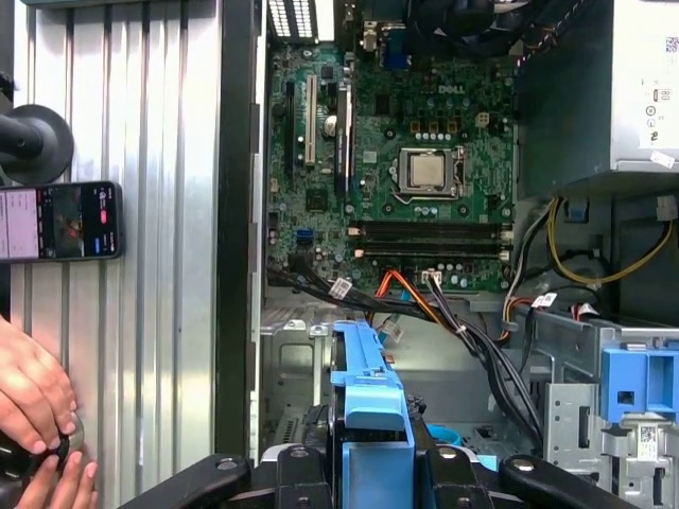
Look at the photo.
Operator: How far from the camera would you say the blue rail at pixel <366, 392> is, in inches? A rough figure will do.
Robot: It's 5 inches away.
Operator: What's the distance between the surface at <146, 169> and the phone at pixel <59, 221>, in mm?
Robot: 101 millimetres
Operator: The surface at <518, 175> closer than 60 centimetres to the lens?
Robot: Yes
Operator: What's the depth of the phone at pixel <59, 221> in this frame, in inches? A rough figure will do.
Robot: Around 17 inches.
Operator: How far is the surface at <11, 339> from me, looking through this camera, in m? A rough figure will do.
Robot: 0.41 metres or so.
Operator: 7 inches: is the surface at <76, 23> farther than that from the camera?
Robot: Yes
